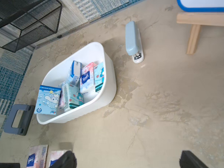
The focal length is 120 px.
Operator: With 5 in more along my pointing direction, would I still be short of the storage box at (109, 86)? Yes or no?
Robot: yes
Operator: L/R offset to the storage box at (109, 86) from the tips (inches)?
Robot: left by 1.7 in
